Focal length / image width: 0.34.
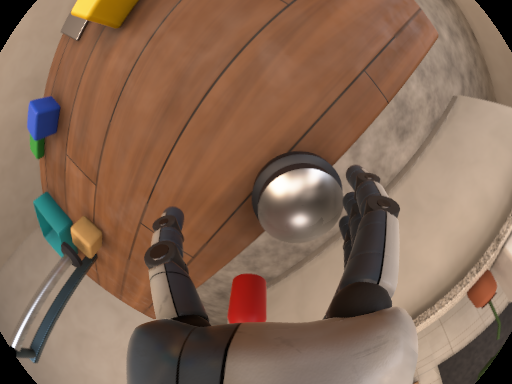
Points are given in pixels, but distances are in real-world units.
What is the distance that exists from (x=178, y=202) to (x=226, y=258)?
0.11m

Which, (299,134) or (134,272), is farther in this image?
(134,272)

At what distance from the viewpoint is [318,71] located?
13.2cm

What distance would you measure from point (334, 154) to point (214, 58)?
0.508 feet

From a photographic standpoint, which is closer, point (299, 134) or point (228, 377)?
point (228, 377)

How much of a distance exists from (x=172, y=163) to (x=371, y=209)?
189 mm

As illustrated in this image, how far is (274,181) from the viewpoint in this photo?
0.492 feet

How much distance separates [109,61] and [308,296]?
1.52 m

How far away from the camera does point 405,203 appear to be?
34.83 inches

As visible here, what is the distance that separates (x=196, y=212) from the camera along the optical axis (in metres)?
0.21

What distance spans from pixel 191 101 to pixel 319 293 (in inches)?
53.29

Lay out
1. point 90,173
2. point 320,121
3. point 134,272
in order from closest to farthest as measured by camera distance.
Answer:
1. point 320,121
2. point 90,173
3. point 134,272

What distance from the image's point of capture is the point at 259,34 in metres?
0.12

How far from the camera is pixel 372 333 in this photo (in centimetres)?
2.1

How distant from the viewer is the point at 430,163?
79.8cm

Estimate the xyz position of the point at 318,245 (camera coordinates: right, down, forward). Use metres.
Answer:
(0.526, 0.450, 1.367)

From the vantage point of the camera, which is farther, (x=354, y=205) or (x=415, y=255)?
(x=415, y=255)

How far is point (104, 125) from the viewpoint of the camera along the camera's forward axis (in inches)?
6.13

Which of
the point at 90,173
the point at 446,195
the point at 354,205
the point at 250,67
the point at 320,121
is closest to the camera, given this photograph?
the point at 354,205

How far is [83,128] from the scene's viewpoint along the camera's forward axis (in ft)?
0.51

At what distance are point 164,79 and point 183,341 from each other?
7.89 inches

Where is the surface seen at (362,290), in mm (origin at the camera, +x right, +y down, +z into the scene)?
(28, 25, 35)

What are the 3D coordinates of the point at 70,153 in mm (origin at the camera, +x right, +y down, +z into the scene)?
(-313, -65, 171)
